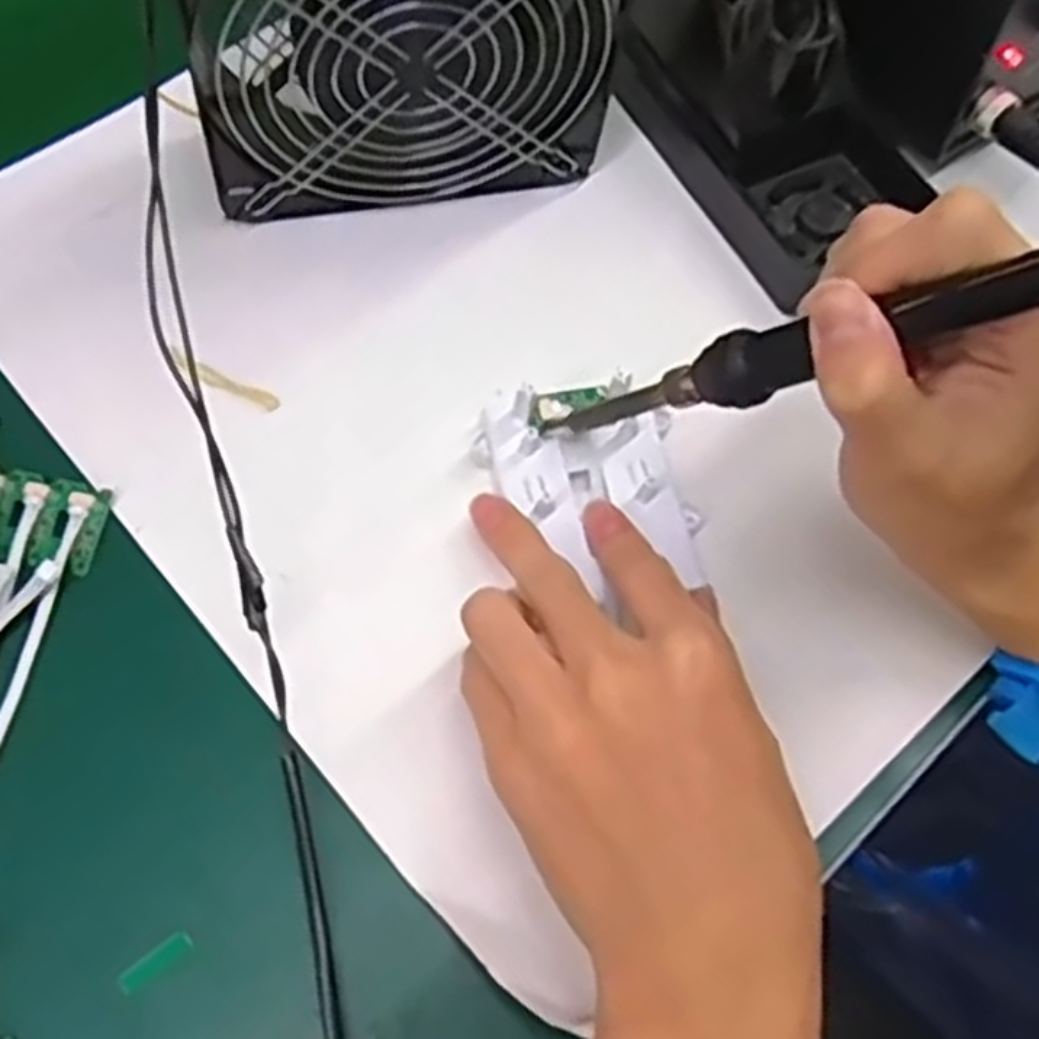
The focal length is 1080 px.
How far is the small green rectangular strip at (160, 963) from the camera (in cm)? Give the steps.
Edge pixels: (120, 990), (191, 937)
Real span: about 2.5 cm
Apparent span = sqrt((191 - 120)^2 + (990 - 937)^2) = 89 px
Distance = focal length * real span / apparent span = 1080 * 2.5 / 89 = 30.3 cm
